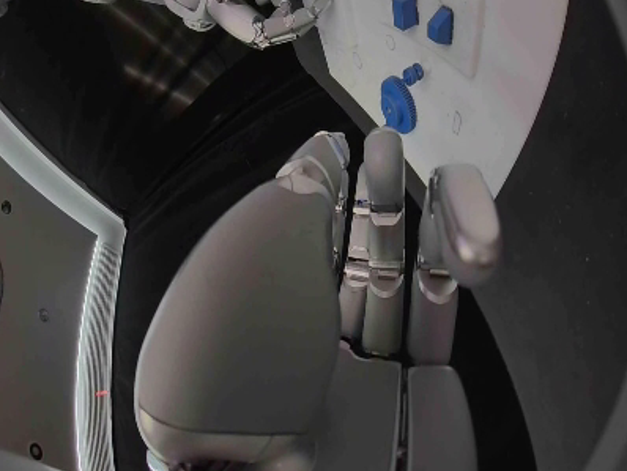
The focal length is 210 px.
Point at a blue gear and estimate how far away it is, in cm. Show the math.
Position in the image: (397, 104)
Endpoints: (388, 77), (406, 131)
Span in the image = √((406 − 388)² + (131 − 77)²) = 57 px
Physical span ≈ 5.4 cm
Depth = focal length × physical span / span in the image = 210 × 5.4 / 57 = 19.9 cm
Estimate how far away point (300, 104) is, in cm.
103.3
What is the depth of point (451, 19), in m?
0.093
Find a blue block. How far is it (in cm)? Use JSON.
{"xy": [402, 5], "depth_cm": 11.4}
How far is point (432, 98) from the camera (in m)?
0.164
